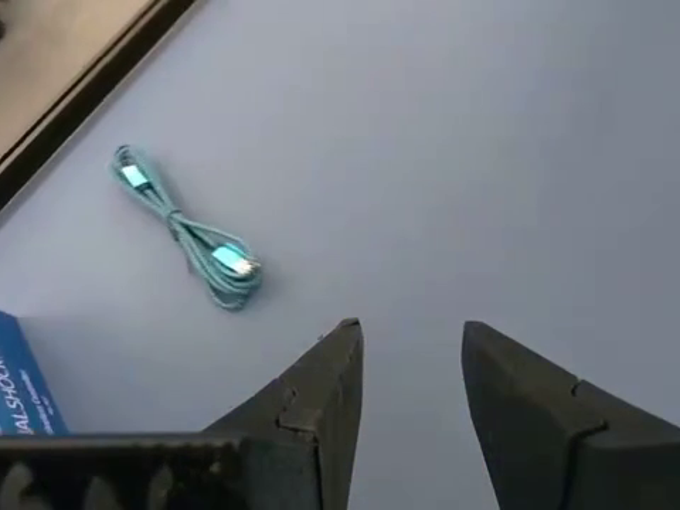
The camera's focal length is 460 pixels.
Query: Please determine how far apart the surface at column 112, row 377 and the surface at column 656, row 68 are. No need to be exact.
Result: approx 40 cm
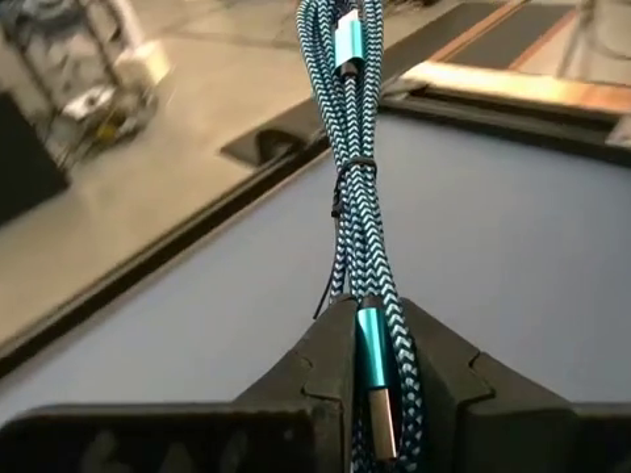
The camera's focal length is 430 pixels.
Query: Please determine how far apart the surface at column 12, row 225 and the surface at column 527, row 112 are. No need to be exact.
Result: approx 237 cm
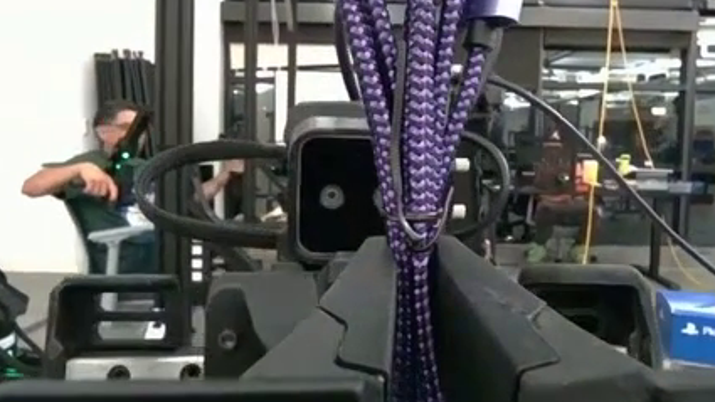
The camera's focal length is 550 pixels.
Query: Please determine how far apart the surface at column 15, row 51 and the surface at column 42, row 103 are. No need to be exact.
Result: approx 41 cm
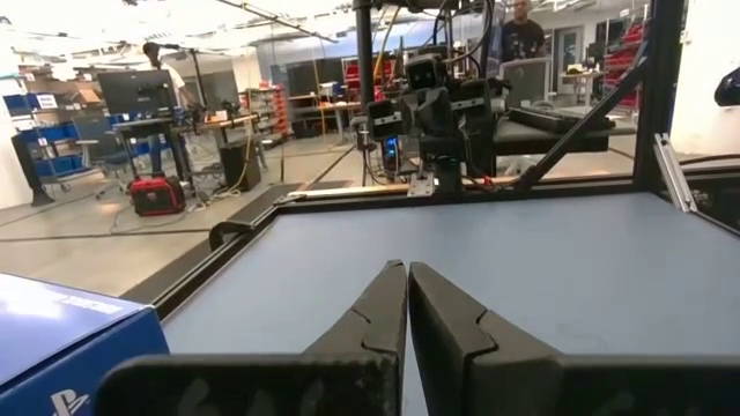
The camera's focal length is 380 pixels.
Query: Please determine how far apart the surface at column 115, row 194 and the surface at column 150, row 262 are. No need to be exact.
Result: approx 198 cm
